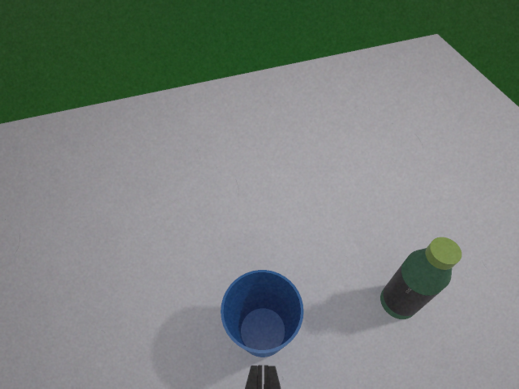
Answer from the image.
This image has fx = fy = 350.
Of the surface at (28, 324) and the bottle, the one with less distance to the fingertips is the bottle.
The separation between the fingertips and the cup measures 32 centimetres.
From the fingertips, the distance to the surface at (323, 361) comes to 31 centimetres.
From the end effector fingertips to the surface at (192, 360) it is 32 centimetres.
